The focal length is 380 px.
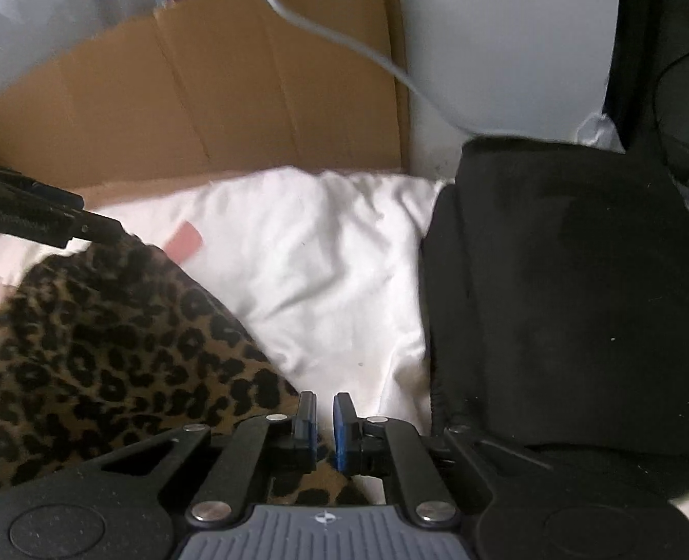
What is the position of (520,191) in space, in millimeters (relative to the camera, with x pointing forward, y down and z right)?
(254, -67, 129)

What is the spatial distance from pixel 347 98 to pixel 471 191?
0.148 metres

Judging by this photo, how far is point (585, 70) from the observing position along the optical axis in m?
0.265

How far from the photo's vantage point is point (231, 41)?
299 millimetres

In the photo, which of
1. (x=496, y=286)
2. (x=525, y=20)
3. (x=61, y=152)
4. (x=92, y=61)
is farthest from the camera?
(x=61, y=152)

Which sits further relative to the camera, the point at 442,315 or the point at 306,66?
the point at 306,66

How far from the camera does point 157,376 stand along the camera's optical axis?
8.70 inches

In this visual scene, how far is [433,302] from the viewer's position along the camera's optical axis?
9.29 inches

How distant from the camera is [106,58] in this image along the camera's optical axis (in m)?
0.331

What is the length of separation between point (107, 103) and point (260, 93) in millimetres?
224

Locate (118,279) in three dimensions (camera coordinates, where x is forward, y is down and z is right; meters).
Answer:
(0.252, -0.003, -0.170)

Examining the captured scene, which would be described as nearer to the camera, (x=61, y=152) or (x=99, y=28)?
(x=99, y=28)

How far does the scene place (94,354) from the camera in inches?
8.54

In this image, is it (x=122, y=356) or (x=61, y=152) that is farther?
(x=61, y=152)

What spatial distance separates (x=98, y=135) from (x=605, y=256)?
58.1 centimetres

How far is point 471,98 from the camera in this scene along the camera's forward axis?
310 millimetres

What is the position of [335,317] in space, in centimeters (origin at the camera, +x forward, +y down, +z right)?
(25.2, 2.5, -0.6)

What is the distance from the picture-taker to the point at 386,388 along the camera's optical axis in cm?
19.8

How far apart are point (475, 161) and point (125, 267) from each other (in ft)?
0.966

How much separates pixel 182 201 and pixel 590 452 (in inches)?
15.93

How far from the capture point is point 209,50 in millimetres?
311

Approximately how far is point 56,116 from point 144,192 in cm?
21.6

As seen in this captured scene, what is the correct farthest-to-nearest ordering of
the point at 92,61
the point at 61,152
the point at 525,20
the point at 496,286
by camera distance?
the point at 61,152 → the point at 92,61 → the point at 525,20 → the point at 496,286
